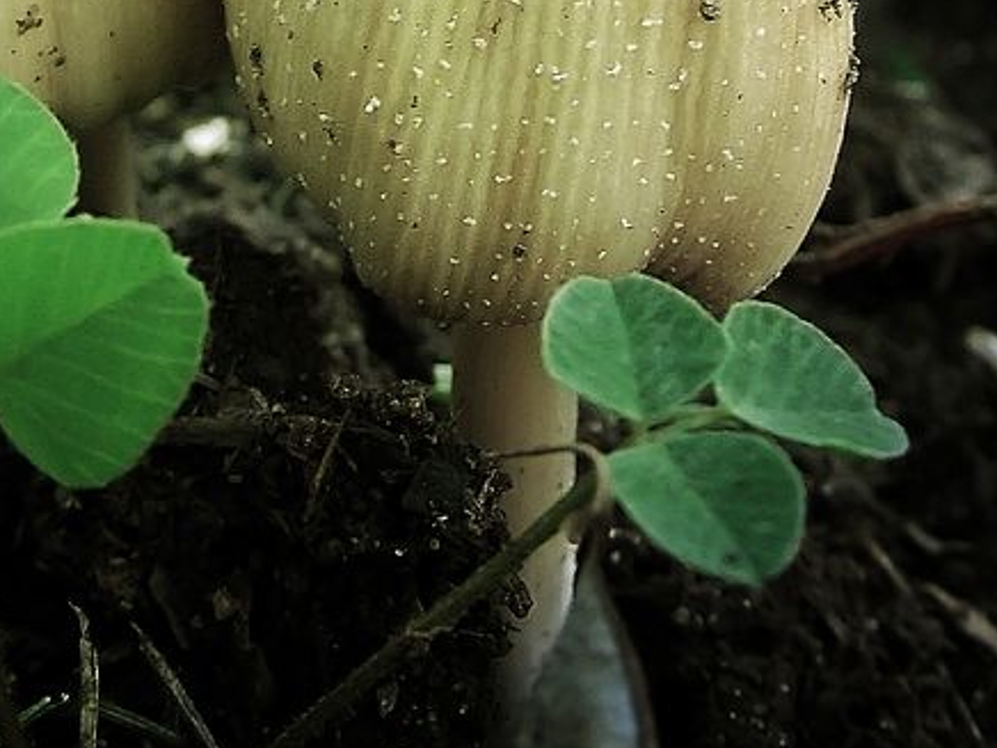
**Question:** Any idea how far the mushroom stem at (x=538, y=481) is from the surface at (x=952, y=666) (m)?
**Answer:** around 0.018 metres

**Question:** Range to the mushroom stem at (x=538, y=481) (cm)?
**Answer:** around 10.7 centimetres

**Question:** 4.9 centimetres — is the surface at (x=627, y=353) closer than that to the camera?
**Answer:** no

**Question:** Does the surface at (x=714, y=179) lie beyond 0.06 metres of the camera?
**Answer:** yes

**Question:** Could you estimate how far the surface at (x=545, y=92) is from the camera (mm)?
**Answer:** around 91 millimetres

